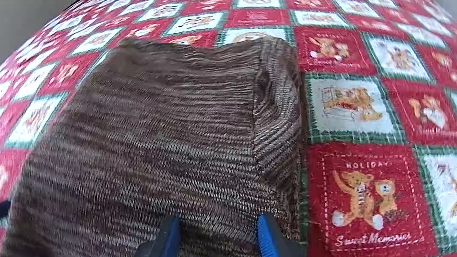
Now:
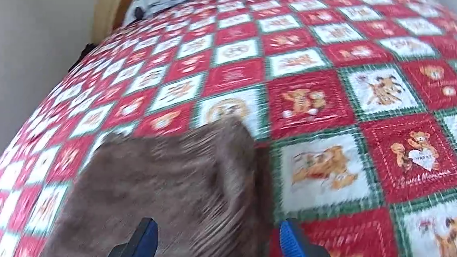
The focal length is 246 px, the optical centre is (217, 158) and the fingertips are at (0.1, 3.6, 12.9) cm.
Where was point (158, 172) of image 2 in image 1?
[193, 75]
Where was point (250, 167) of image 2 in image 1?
[296, 85]
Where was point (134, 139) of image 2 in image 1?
[161, 44]
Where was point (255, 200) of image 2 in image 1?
[302, 114]
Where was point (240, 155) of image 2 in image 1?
[290, 71]
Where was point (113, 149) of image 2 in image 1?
[136, 51]
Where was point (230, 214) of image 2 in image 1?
[289, 119]
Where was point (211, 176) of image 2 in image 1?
[259, 84]
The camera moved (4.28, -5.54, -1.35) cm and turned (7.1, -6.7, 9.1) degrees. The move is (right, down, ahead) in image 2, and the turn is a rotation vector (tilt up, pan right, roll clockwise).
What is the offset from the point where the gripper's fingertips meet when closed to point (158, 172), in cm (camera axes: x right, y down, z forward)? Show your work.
In image 1: (193, 75)
Lens distortion: small
Without the rotation = (193, 75) rotated by (-7.1, 6.7, -9.1) degrees = (212, 110)
Parallax in y = 110 - 172 = -62 px
Pixels from centre = 110 - 158 = -48 px
Depth = (focal length * move down - pixels from centre * move ahead) / parallax = (246 * (-5.54) - (-48) * (-1.35)) / (-62) = (-1362.84 - 64.8) / (-62) = -1427.64 / (-62) = 23.0 cm
Right of the camera = (x - centre x) * depth / focal length = (158 - 217) * 23.0 / 246 = -5.5 cm
Down from the camera = (y - centre y) * depth / focal length = (172 - 158) * 23.0 / 246 = 1.3 cm
Offset = (right, down, depth) - fingertips = (-5.5, 1.3, 23.0) - (0.1, 3.6, 12.9) = (-5.6, -2.3, 10.1) cm
Between the fingers? no
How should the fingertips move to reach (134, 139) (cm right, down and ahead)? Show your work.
In image 1: (161, 44)
Lens distortion: too large to triangulate
Estimated depth ≈ 26.8 cm
Right of the camera ≈ -9.4 cm
Down from the camera ≈ -2.2 cm
Offset = (right, down, depth) - fingertips = (-9.4, -2.2, 26.8) - (0.1, 3.6, 12.9) = (-9.5, -5.8, 13.9) cm
Between the fingers? no
